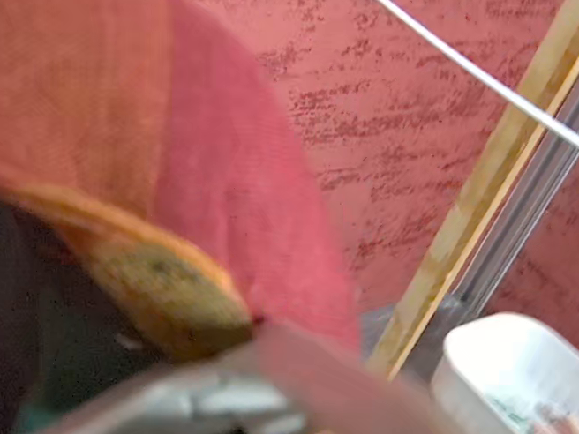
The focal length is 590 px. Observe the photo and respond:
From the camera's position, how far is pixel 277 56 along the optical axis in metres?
0.47

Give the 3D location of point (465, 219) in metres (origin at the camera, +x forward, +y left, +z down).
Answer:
(0.437, -0.112, 0.005)

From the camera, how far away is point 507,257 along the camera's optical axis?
33.80 inches

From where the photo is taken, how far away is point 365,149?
59.4cm

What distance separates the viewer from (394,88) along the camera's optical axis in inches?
22.36

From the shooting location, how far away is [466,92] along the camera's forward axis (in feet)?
2.10

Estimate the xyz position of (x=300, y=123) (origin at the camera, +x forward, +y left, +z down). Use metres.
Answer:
(0.520, -0.004, -0.070)

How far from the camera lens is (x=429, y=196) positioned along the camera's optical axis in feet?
2.34

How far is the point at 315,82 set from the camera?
50.5 centimetres

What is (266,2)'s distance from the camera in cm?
43.4

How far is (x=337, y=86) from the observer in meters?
0.53
